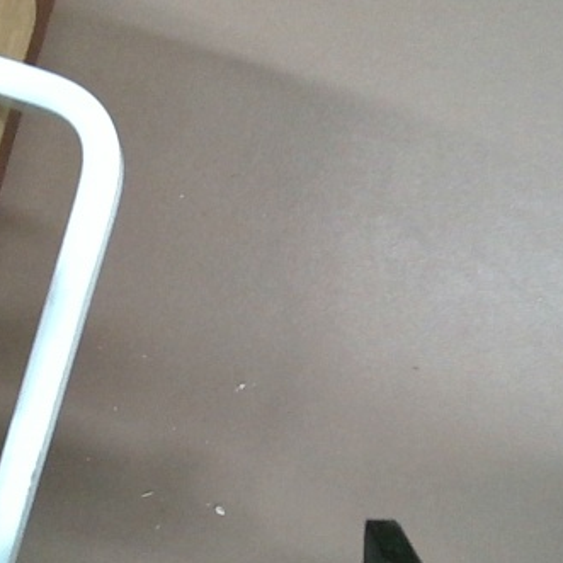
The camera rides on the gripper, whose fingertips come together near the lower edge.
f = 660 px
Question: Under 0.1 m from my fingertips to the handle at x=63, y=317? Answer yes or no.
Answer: Yes

